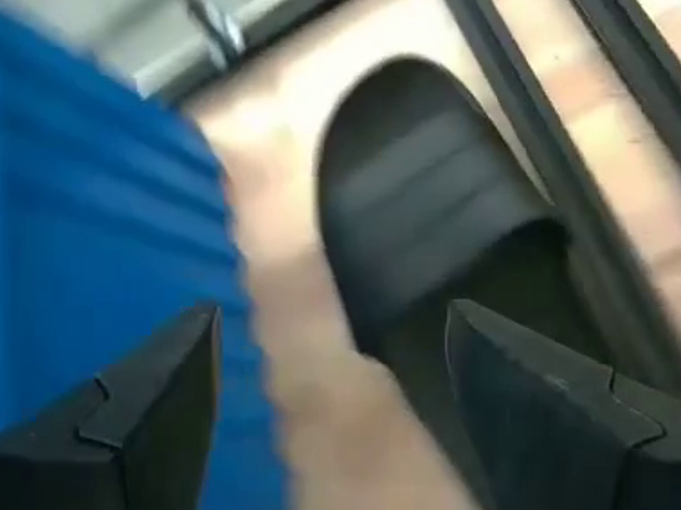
- What is the lateral distance, with direction, from the gripper tips to the black slide at 431,209 in centimetres?
= 5.1 right
- if the hand moves 10 centimetres straight ahead, does it still fall short of the black slide at 431,209
= Yep
